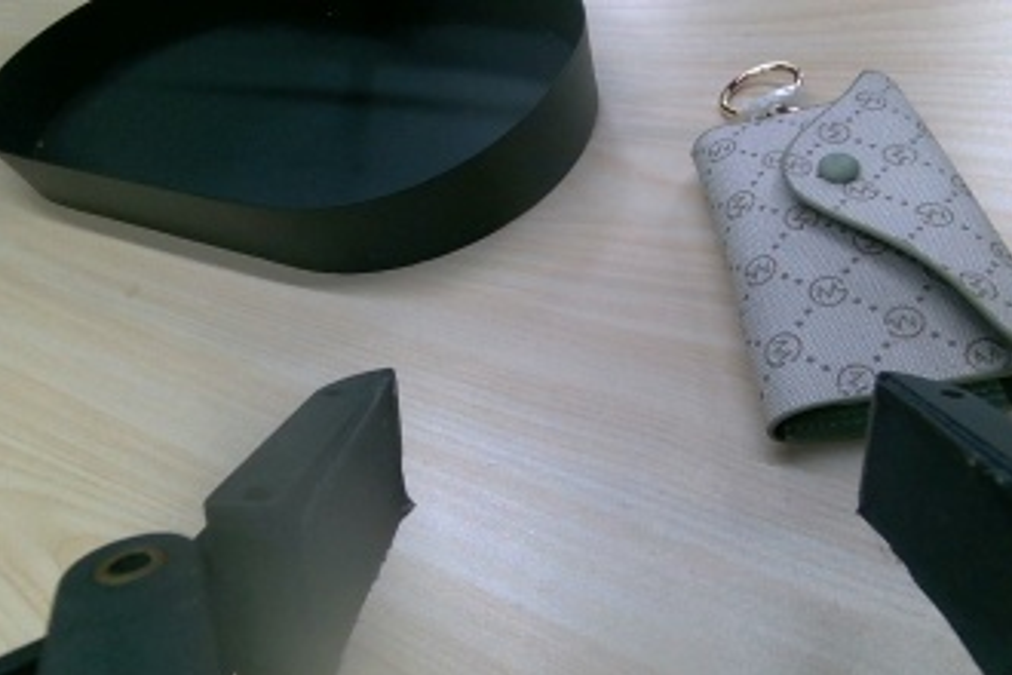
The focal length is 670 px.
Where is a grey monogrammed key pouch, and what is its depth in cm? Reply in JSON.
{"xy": [881, 283], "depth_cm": 15.5}
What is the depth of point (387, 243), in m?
0.21
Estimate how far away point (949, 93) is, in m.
0.22
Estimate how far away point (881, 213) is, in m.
0.16
